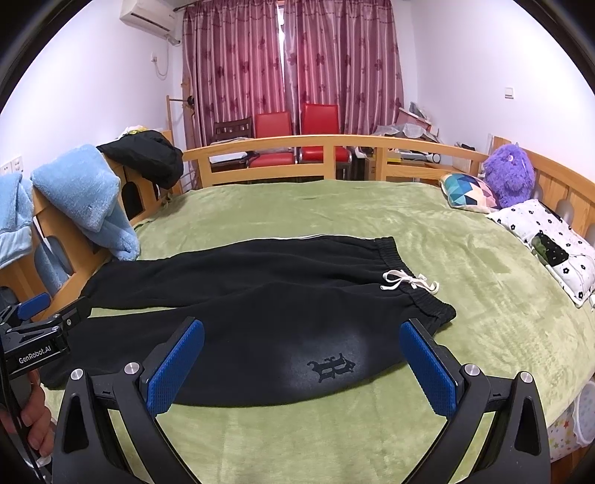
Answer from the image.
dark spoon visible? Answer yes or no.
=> no
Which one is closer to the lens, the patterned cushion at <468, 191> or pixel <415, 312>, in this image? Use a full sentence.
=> In this photo, of the patterned cushion at <468, 191> and pixel <415, 312>, the one closer to the camera is pixel <415, 312>.
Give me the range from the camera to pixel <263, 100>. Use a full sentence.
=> Seen from the camera, pixel <263, 100> lies at a depth of 77 in.
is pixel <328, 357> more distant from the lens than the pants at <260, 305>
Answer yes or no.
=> no
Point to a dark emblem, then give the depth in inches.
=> <330, 366>, 13 in
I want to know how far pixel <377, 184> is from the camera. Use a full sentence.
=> The distance between the lens and pixel <377, 184> is 42 in.
